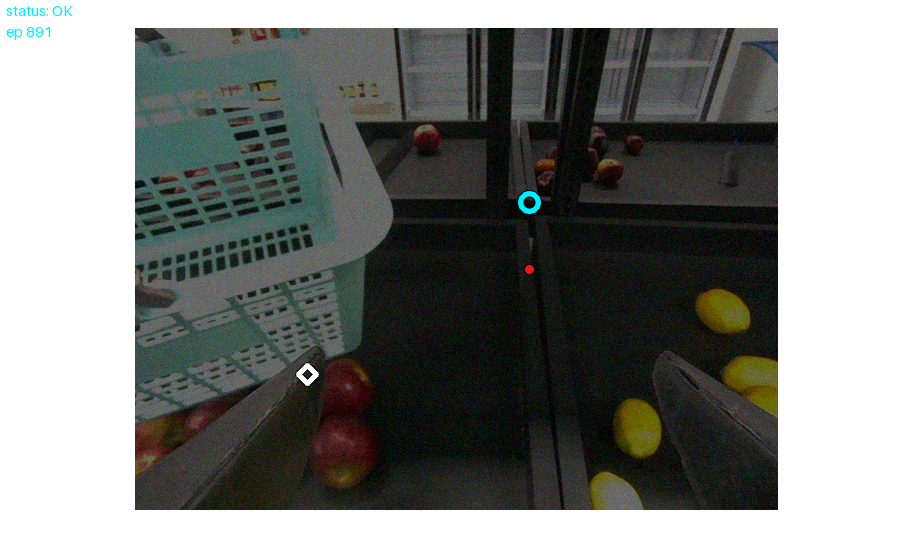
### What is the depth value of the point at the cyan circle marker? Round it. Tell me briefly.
Roughly 37 in.

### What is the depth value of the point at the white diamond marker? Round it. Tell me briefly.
It's about 3 in away.

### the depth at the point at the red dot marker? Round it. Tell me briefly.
Maybe 30 in.

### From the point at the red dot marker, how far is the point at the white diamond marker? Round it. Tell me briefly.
~27 in

